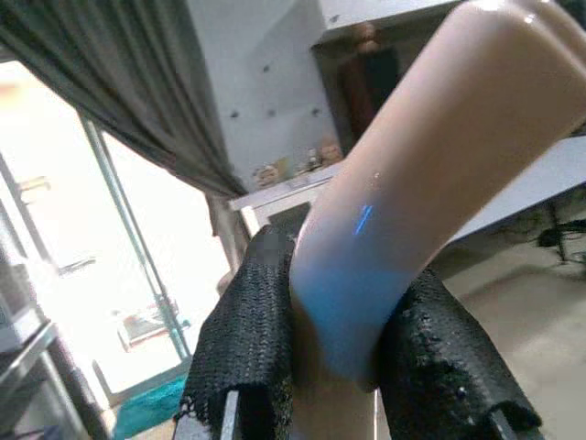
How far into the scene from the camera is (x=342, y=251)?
6.3cm

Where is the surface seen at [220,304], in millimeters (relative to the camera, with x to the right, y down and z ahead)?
(-13, 16, 68)

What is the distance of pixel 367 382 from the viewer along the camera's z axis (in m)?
0.074

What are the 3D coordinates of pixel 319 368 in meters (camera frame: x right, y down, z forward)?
(0.005, 0.029, 0.071)

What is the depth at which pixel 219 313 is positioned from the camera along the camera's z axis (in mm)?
62

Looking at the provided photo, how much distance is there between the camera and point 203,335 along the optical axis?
62 millimetres

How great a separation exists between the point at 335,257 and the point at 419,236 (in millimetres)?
14

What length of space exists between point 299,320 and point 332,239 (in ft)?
0.051

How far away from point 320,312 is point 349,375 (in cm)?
1.7

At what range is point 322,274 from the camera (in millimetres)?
63

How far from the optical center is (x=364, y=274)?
6.3 cm

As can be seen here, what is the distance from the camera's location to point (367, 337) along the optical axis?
0.222 feet

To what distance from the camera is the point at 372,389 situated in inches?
2.97
